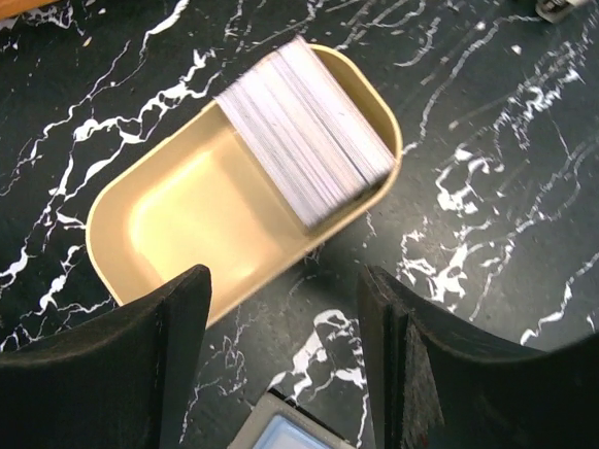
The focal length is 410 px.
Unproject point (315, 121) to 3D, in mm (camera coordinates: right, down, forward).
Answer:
(8, -52, 206)

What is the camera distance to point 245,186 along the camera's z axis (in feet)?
0.875

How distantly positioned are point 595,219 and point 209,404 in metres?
0.271

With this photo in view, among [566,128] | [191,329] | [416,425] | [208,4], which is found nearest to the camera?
[416,425]

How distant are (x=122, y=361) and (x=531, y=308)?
0.810 feet

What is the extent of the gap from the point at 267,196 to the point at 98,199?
0.330 ft

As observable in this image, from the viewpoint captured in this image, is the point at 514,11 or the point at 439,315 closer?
the point at 439,315

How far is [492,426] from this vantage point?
0.055m

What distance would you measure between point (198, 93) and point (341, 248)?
143 millimetres

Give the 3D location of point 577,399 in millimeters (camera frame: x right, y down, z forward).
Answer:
(27, 17, 39)

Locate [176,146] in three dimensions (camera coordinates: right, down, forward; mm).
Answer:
(-74, -47, 245)

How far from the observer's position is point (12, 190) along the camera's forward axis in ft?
0.964

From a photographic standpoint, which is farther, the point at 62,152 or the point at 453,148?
the point at 62,152

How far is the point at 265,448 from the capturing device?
0.250 m

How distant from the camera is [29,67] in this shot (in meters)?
0.294

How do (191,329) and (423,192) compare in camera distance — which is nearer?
(191,329)

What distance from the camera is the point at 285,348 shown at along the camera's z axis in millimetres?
265

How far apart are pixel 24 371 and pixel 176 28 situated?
0.930ft

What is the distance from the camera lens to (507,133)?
249 mm

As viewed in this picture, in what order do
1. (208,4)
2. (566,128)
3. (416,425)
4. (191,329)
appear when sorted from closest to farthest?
(416,425), (191,329), (566,128), (208,4)

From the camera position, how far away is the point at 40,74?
11.52 inches

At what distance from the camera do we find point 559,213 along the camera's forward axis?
244mm

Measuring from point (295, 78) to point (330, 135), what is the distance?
3.5 centimetres
